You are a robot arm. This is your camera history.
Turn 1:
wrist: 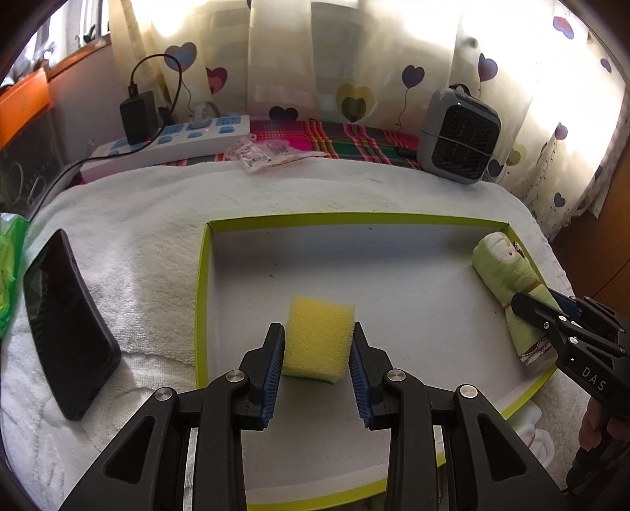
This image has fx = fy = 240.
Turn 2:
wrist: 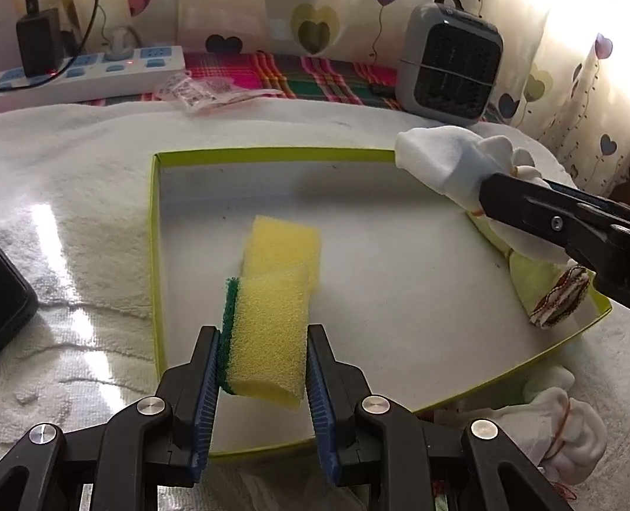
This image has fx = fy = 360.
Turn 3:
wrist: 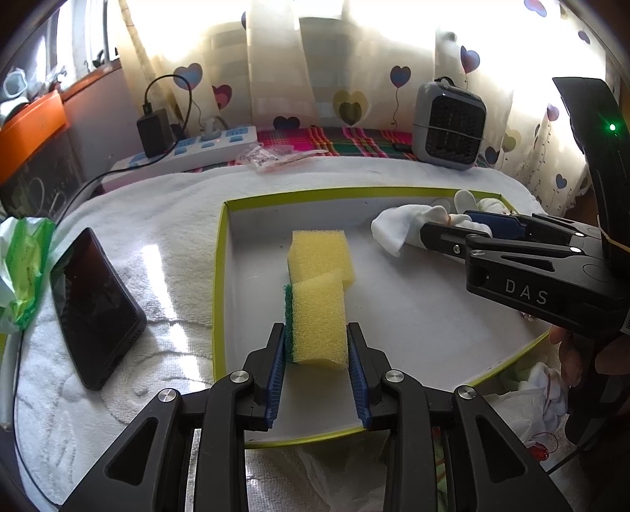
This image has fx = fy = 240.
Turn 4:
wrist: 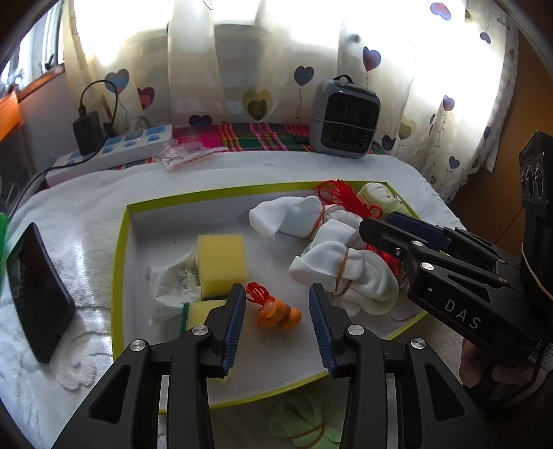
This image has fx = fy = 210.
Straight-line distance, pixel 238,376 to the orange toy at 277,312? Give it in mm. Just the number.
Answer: 49
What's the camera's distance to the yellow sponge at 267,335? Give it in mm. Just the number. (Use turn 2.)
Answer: 109
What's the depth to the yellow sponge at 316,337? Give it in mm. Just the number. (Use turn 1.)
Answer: 106
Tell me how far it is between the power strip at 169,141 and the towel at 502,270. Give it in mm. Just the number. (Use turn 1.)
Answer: 371
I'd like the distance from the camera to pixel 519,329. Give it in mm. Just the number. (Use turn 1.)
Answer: 131
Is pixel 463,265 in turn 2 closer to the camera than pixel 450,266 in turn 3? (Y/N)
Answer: N.
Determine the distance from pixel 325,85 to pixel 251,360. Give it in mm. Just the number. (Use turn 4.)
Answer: 355
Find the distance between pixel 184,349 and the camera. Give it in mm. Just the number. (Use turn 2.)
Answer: 145
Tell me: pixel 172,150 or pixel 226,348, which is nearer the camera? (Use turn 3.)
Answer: pixel 226,348
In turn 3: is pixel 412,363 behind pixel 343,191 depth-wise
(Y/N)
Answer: N.
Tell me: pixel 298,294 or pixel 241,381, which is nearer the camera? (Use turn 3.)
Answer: pixel 241,381
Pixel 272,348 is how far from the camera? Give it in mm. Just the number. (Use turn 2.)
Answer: 107
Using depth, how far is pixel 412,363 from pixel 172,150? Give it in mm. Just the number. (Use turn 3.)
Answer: 379
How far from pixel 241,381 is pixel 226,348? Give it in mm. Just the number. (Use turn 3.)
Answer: 40
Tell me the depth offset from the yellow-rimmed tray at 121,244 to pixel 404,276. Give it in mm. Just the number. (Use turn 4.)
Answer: 33
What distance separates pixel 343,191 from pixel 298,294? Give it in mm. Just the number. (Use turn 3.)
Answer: 95
